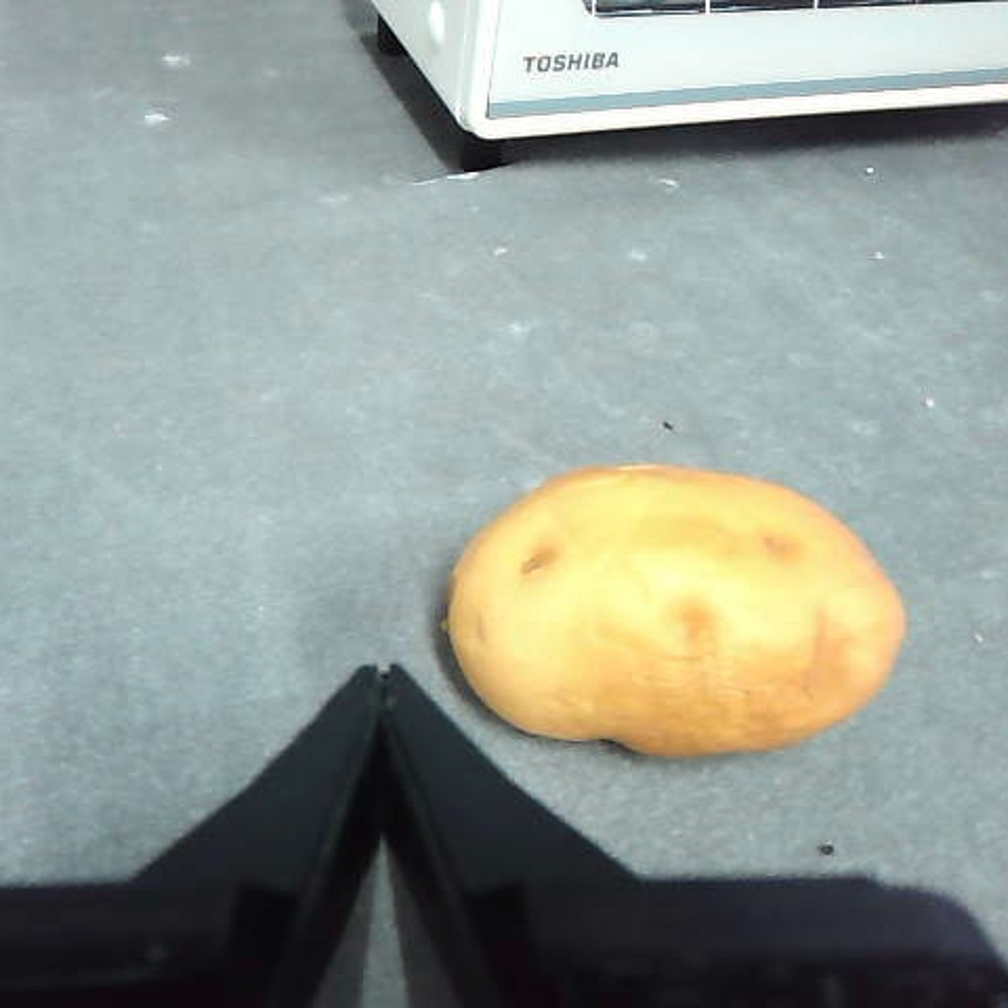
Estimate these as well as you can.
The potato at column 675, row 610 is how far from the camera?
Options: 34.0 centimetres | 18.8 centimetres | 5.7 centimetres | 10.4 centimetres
18.8 centimetres
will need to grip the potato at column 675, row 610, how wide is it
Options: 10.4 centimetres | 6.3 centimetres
6.3 centimetres
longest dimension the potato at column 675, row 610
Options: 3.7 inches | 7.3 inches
3.7 inches
